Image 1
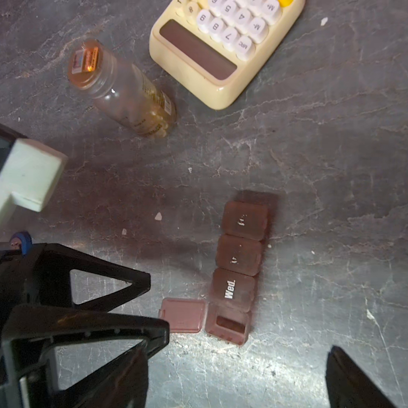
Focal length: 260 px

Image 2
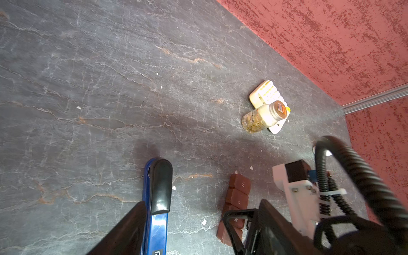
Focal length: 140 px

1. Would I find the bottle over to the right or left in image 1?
left
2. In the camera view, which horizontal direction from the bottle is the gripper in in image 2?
left
